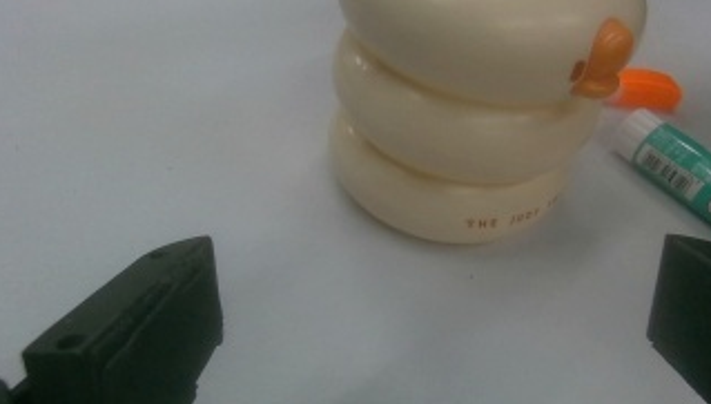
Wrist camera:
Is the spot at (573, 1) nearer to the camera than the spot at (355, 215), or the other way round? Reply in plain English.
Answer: Checking the spot at (355, 215) against the spot at (573, 1), the one with less depth is the spot at (573, 1).
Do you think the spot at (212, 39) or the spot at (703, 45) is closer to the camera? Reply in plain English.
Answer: Looking at the spot at (212, 39) and the spot at (703, 45), what sits nearer the lens is the spot at (212, 39).
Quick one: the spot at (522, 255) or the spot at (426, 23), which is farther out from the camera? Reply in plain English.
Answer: Depth comparison of the spot at (426, 23) and the spot at (522, 255): the farther is the spot at (522, 255).
